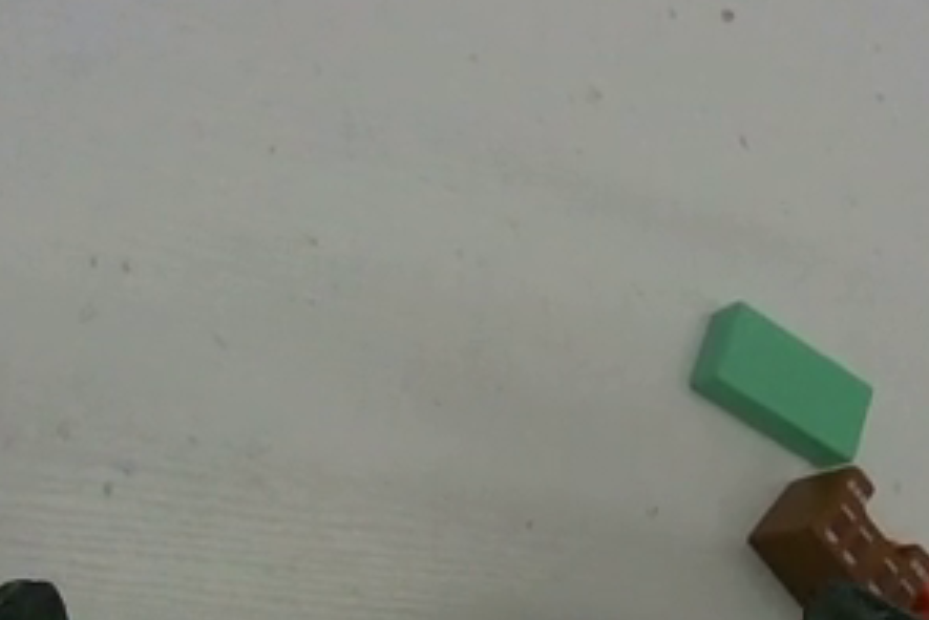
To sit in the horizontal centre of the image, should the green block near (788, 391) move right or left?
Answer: Left
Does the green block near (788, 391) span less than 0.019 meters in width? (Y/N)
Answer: N
